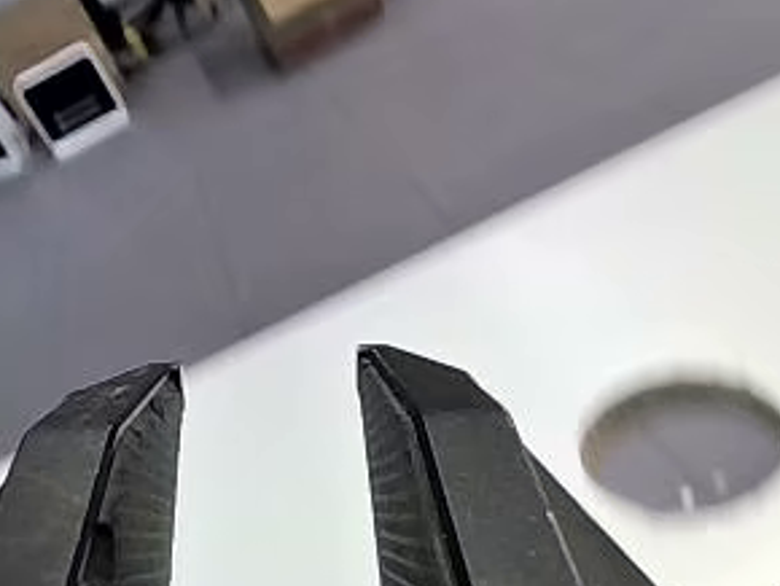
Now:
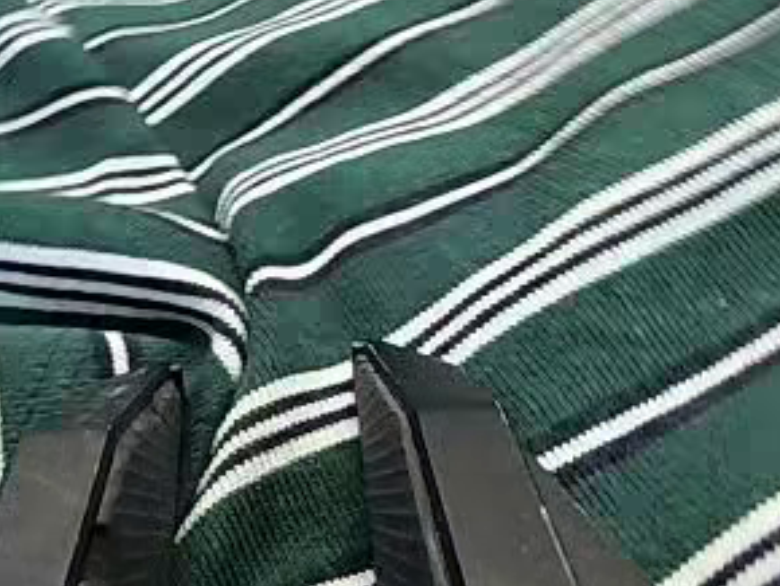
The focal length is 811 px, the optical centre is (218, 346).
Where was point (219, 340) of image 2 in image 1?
out of view
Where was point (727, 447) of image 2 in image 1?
out of view
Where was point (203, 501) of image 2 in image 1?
out of view
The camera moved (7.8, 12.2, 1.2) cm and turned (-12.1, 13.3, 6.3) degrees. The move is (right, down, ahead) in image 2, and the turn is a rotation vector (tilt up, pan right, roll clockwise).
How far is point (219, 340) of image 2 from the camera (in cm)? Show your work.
Match in image 1: out of view, so can't triangulate
Depth by eye: about 11.0 cm
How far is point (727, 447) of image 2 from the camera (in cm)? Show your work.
Match in image 1: out of view, so can't triangulate
Depth by eye: about 8.6 cm
